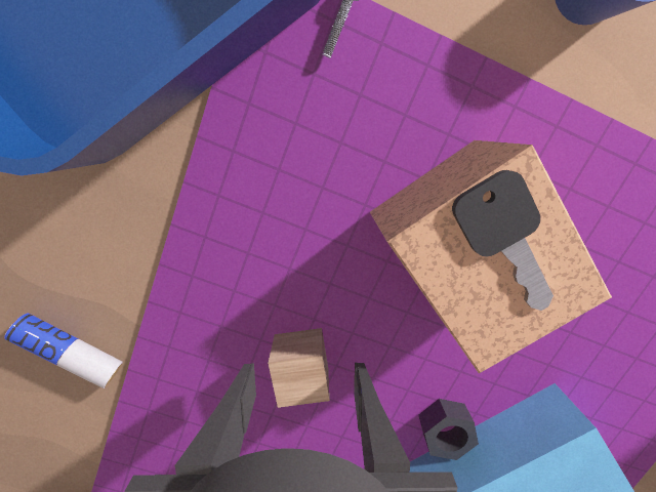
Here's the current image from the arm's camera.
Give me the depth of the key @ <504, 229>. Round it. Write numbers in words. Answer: Twelve centimetres.
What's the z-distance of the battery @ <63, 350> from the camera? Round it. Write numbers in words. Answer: Eighteen centimetres.
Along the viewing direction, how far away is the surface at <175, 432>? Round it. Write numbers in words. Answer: Twenty centimetres.
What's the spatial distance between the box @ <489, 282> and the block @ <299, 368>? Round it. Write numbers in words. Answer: Nine centimetres.
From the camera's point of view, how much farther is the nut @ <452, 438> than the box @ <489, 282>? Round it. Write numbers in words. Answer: Seven centimetres.
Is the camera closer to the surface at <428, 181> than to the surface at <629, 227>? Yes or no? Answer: Yes.
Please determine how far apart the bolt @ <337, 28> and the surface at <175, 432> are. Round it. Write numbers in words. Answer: Twenty-one centimetres.
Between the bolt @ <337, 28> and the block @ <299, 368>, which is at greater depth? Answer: The block.
